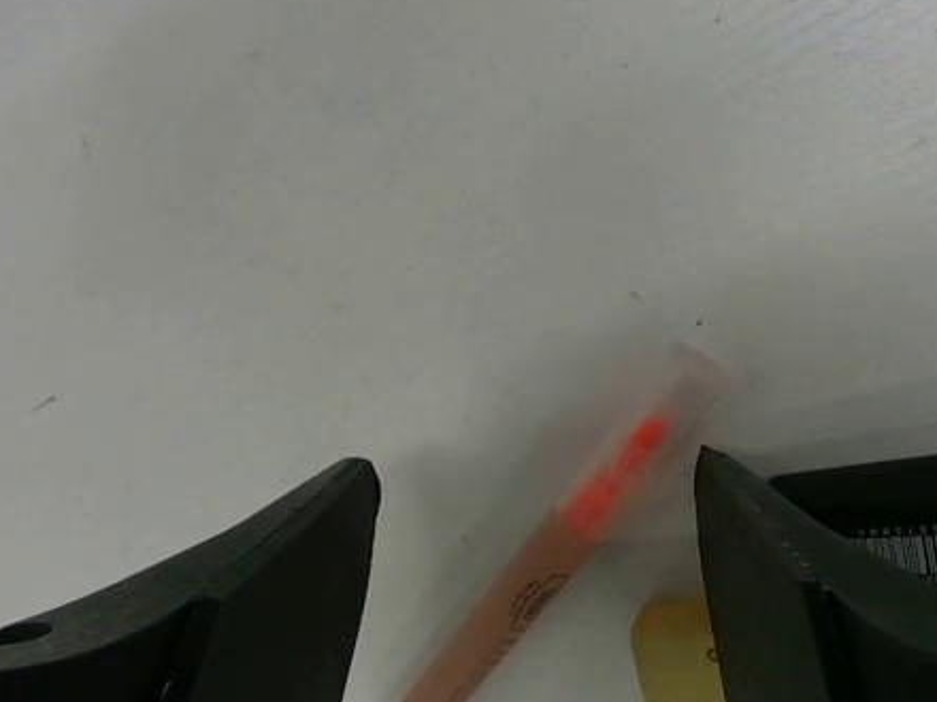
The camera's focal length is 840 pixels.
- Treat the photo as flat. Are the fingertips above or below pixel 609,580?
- The fingertips appear above pixel 609,580 in the photo.
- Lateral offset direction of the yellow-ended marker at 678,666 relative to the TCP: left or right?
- Right.
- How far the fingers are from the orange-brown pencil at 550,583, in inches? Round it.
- About 1 inch.
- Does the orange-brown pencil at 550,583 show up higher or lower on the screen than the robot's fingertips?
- The orange-brown pencil at 550,583 is lower in the 2D image.
